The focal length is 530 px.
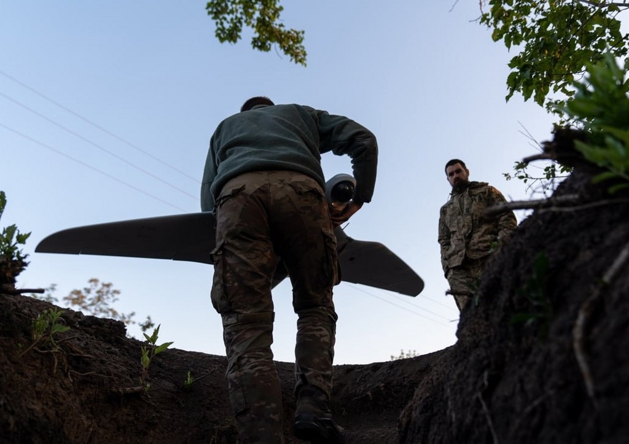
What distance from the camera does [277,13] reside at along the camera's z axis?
21.0 ft

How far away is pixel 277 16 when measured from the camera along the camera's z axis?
21.0 feet

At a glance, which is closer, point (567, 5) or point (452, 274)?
point (567, 5)

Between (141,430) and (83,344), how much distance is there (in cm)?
67

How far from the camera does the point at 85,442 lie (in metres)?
2.55

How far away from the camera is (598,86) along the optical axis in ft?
4.09

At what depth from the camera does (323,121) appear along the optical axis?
3.43m

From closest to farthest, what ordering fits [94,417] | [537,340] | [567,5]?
[537,340] < [94,417] < [567,5]

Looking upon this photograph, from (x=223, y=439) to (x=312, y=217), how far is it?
141 centimetres

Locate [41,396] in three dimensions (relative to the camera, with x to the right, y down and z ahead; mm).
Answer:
(-1253, 801, 2434)

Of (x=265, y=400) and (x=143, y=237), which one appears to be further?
(x=143, y=237)

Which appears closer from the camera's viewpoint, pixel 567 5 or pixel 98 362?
pixel 98 362

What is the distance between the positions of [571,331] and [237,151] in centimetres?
219

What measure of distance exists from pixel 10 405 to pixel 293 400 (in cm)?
200

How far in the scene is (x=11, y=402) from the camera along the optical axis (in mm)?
2178

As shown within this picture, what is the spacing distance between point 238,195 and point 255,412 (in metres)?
1.06

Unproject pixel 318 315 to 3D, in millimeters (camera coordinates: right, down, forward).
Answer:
(21, 483, 2742)

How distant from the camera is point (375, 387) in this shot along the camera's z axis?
4.00 m

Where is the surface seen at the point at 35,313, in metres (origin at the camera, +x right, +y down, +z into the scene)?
(-1.59, 0.52, 3.03)

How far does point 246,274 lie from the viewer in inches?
102

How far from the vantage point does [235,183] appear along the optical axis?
9.18ft

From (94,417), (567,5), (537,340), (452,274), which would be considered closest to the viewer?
(537,340)

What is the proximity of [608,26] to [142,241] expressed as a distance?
149 inches
